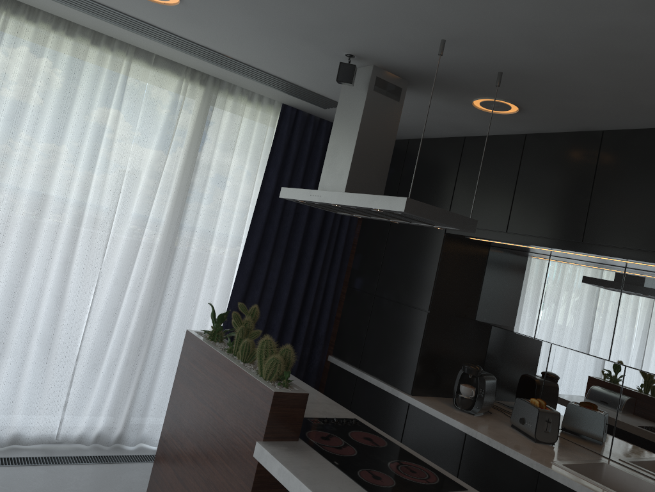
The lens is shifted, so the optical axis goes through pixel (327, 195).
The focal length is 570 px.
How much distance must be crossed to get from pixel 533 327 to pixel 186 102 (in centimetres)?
276

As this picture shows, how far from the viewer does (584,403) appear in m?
3.49

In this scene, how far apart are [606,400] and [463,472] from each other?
97 centimetres

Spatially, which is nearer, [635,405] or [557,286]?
[635,405]

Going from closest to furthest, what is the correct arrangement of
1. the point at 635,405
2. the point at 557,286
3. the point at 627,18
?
the point at 627,18 → the point at 635,405 → the point at 557,286

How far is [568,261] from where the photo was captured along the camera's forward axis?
3.58 meters

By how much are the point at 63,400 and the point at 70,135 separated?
1.65 meters

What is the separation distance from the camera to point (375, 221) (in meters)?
4.47

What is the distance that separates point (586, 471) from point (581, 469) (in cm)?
6

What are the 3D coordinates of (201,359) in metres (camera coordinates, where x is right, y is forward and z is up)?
(-0.66, 2.95, -0.85)

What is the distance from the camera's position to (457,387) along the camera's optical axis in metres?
3.73

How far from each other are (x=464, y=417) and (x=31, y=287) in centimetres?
277

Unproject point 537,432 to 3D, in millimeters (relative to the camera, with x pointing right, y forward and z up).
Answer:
(1222, 3285, -1373)

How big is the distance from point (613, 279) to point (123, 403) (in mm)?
3170

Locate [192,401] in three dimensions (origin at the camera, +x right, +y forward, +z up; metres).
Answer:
(-0.69, 2.92, -1.06)

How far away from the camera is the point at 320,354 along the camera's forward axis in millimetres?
4509

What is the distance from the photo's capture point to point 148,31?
3.19 metres

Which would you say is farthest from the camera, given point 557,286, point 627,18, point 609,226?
point 557,286

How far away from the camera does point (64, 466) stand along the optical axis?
3317 millimetres

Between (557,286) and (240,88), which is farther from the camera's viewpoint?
(240,88)

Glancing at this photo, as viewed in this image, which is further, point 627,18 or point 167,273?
point 167,273

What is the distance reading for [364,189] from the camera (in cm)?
290

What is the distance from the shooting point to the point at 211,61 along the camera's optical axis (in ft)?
11.6
